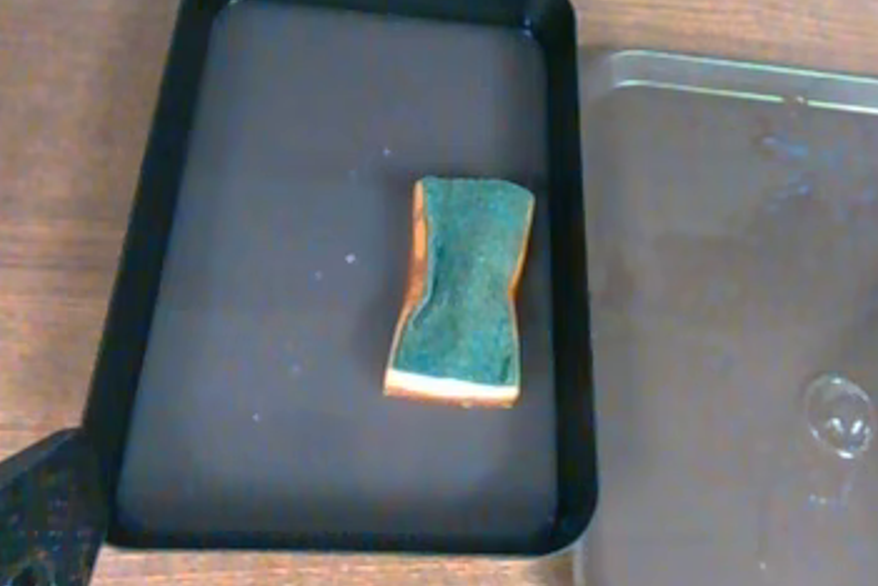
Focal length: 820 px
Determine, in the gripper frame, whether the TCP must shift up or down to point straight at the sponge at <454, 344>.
down
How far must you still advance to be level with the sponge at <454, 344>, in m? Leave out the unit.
0.196
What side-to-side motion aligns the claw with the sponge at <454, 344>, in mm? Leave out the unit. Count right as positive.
-23
